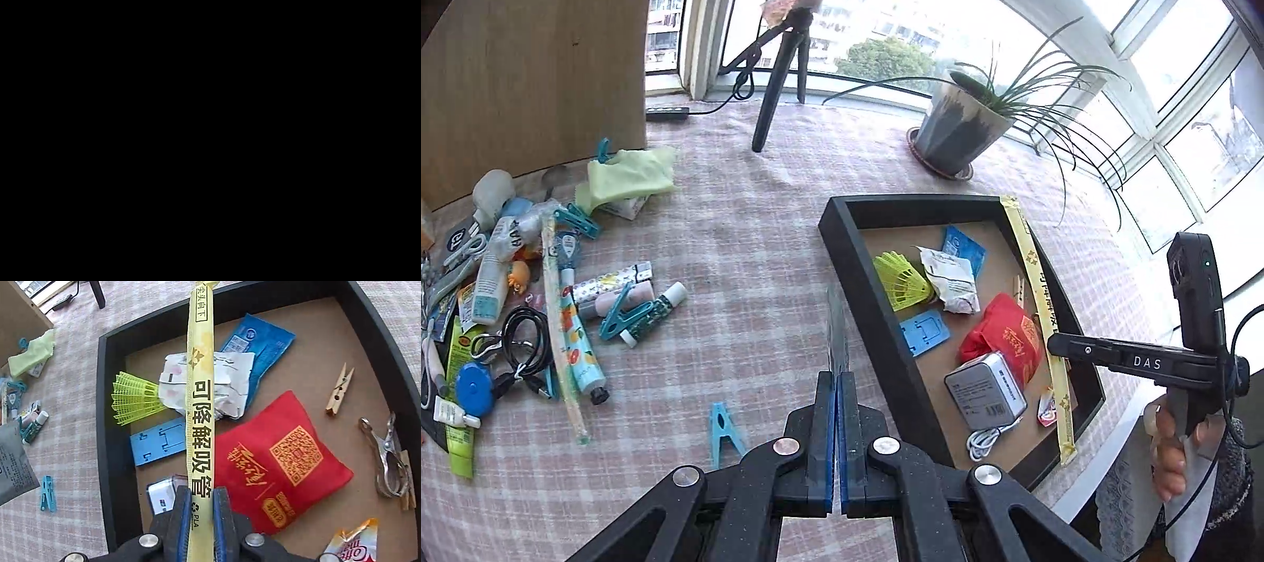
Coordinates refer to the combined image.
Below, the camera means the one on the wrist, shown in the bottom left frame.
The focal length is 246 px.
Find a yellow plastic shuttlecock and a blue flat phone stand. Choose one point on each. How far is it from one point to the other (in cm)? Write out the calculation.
Yellow plastic shuttlecock: pixel (135, 398), depth ≈ 24.5 cm
Blue flat phone stand: pixel (157, 444), depth ≈ 26.0 cm
Gap in the image plane ≈ 5.2 cm
Depth gap = 26.0 - 24.5 = 1.5 cm
Distance = √(gap in the image plane² + depth gap²) = √(5.2² + 1.5²) = 5.4 cm
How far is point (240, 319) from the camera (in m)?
0.279
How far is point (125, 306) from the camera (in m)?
0.351
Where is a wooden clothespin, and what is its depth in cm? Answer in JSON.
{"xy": [340, 388], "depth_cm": 21.8}
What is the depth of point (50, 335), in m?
0.367
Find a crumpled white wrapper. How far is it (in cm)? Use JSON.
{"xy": [228, 387], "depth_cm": 23.9}
